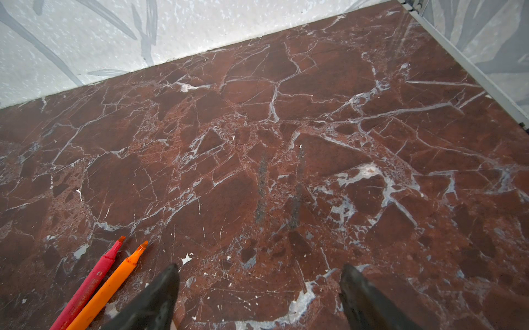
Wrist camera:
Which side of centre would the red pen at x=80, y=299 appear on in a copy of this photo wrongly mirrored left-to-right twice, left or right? Left.
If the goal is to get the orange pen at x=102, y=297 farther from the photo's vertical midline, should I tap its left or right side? Right.
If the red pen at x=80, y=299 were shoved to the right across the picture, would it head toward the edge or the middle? The middle.
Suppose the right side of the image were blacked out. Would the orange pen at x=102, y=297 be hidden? No.
